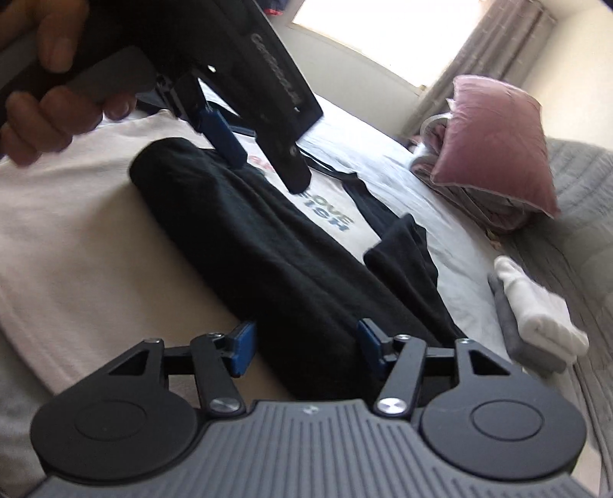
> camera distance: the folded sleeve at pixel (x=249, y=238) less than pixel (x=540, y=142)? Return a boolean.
true
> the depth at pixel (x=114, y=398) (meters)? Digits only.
0.050
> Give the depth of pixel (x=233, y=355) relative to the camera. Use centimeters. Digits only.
9.0
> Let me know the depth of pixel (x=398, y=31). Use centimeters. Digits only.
191.4
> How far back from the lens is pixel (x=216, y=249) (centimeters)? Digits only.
15.9
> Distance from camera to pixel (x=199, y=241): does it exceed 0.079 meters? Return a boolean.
true
